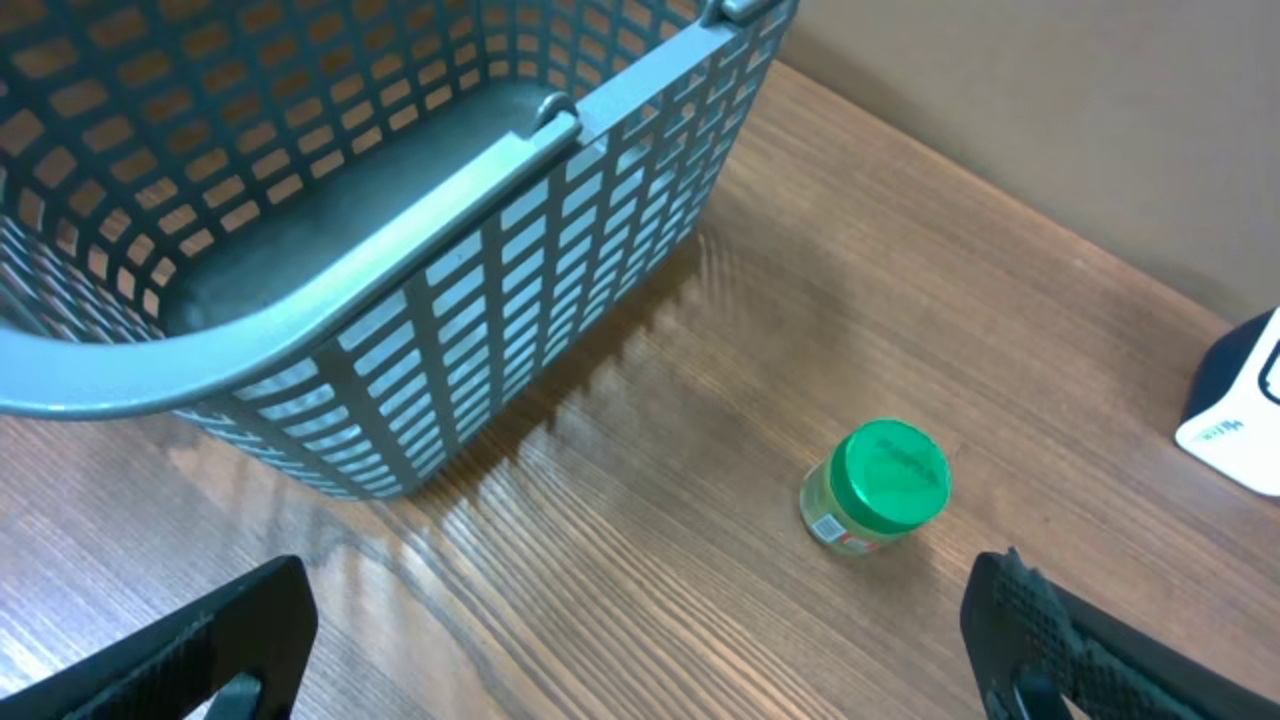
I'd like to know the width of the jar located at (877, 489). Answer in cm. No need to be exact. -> Approximately 6 centimetres
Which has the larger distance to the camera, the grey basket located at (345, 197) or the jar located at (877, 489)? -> The grey basket
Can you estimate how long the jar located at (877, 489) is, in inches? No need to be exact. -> Approximately 4 inches
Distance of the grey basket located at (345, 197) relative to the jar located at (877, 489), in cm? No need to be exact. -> Approximately 44 centimetres
